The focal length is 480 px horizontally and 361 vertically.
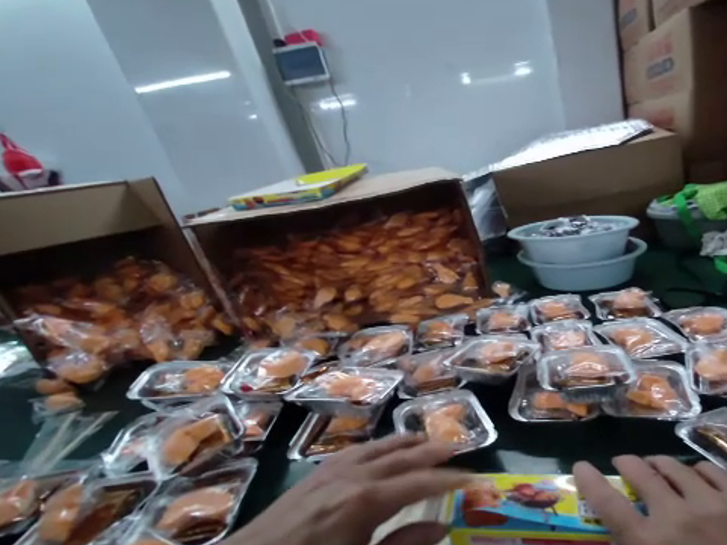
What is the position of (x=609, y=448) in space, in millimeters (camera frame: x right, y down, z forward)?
(280, 268, 491)

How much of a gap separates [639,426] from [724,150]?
1116mm

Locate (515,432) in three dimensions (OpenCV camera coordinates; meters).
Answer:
(0.168, 0.236, 0.496)

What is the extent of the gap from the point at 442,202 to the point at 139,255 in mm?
806

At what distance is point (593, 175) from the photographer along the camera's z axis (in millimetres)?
1640

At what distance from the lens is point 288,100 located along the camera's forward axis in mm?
2107

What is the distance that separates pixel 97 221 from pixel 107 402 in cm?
49.9

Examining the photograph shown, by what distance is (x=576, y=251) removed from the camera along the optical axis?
34.33 inches

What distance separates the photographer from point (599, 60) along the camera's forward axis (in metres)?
1.678

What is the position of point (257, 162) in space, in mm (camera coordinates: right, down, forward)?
(-419, -614, 2168)

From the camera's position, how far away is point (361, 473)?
0.824ft

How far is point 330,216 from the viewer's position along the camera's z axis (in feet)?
3.914

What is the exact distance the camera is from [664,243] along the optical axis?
1163mm

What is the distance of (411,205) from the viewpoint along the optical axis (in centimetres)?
119.7

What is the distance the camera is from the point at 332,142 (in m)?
2.251
